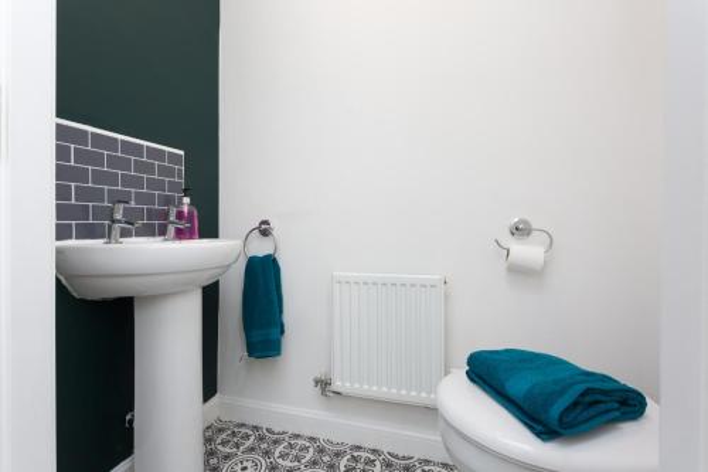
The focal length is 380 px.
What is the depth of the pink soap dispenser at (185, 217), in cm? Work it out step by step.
Endpoints: (187, 187), (187, 239)
Real span: about 20.3 cm
Span in pixels = 239 - 187 = 52 px
Distance = focal length * real span / span in pixels = 380 * 20.3 / 52 = 148.3 cm
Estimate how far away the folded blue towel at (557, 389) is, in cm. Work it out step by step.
Endpoints: (468, 355), (637, 418)
Real span: about 40.3 cm
Span in pixels = sqrt((637 - 468)^2 + (418 - 355)^2) = 180 px
Distance = focal length * real span / span in pixels = 380 * 40.3 / 180 = 85.1 cm
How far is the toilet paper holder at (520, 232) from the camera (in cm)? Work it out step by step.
Endpoints: (494, 238), (553, 238)
Real span: about 21.4 cm
Span in pixels = 553 - 494 = 59 px
Distance = focal length * real span / span in pixels = 380 * 21.4 / 59 = 137.8 cm
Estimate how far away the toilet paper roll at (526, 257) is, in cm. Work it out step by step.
Endpoints: (506, 257), (545, 257)
Real span: about 13.4 cm
Span in pixels = 545 - 506 = 39 px
Distance = focal length * real span / span in pixels = 380 * 13.4 / 39 = 130.6 cm
